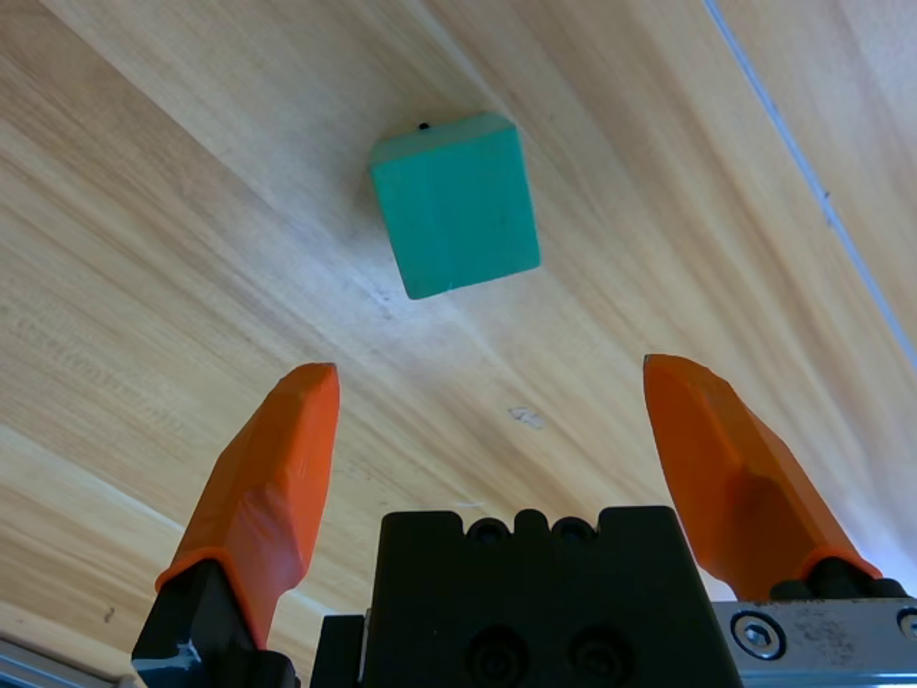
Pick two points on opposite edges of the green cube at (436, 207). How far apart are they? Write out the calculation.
Real size ≈ 4.0 cm
Opposite edges: (385, 221), (527, 183)
Size in the image = sqrt((527 - 385)^2 + (221 - 183)^2) = 147 px
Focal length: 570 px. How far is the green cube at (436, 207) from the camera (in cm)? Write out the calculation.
Distance from the camera = focal length * real size / size in the image = 570 * 4.0 / 147 = 15.5 cm
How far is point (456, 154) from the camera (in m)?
0.147
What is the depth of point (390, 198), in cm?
15.1
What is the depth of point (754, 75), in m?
0.184
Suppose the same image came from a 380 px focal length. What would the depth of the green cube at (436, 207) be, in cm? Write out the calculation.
Distance from the camera = focal length * real size / size in the image = 380 * 4.0 / 147 = 10.3 cm
